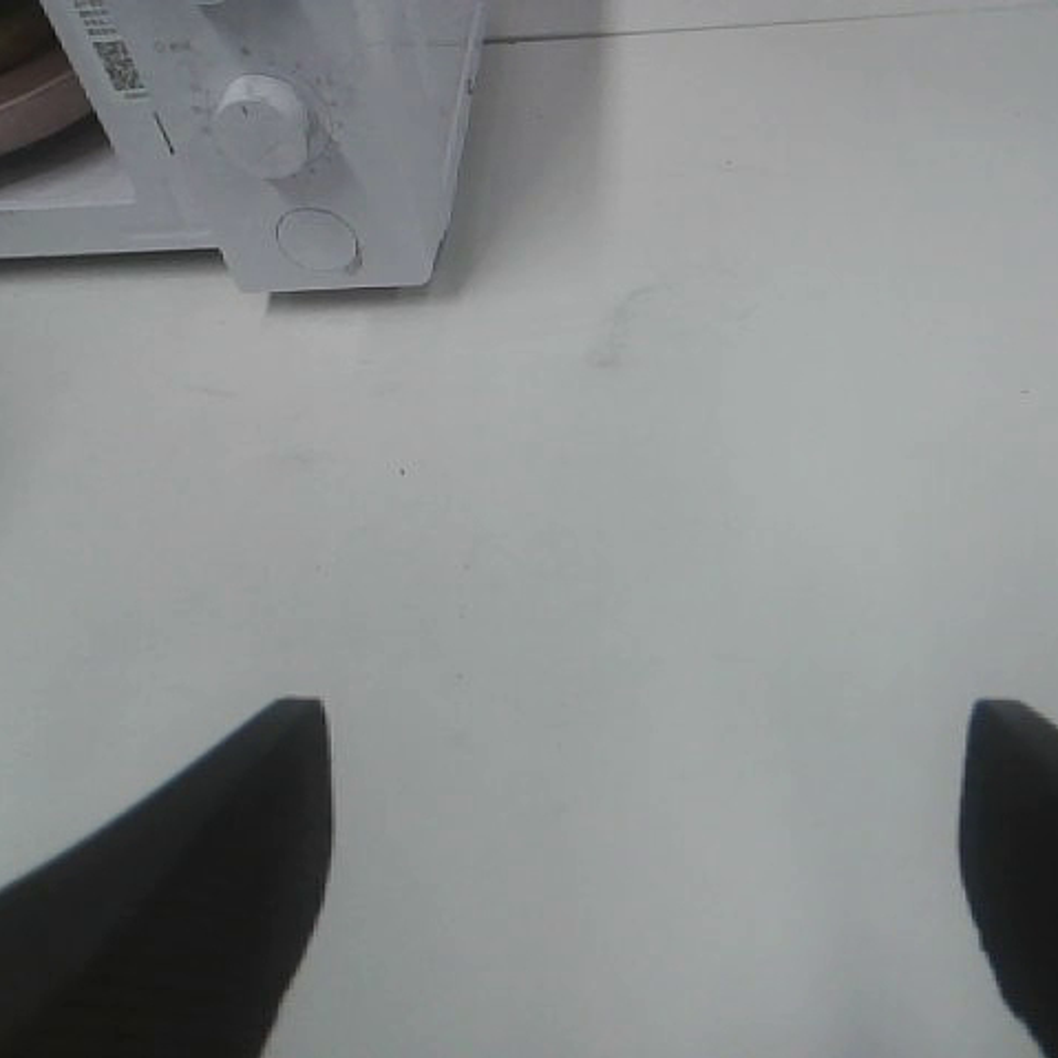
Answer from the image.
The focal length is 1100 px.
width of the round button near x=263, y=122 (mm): 39
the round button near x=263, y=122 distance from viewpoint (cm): 43
